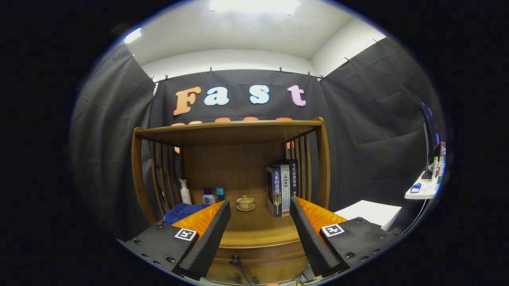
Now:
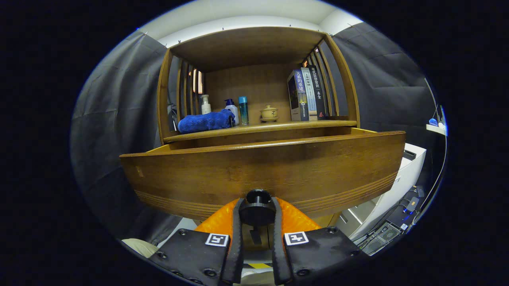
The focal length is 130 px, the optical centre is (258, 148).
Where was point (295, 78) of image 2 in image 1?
[273, 178]
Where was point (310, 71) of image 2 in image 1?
[289, 169]
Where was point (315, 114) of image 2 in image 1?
[287, 211]
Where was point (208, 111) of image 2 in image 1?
[187, 197]
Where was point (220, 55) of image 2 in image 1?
[196, 140]
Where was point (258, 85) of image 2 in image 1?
[236, 170]
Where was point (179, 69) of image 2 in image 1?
[152, 157]
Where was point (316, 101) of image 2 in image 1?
[290, 200]
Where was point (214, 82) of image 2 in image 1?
[192, 160]
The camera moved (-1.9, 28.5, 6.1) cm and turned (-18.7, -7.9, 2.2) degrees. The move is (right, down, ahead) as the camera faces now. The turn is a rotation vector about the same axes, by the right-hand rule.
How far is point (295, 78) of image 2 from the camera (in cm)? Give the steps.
In image 1: (273, 178)
Lens distortion: too large to triangulate
Depth ~ 42.5 cm
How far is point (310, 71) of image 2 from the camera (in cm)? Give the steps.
In image 1: (289, 169)
Lens distortion: too large to triangulate
Depth ~ 40.5 cm
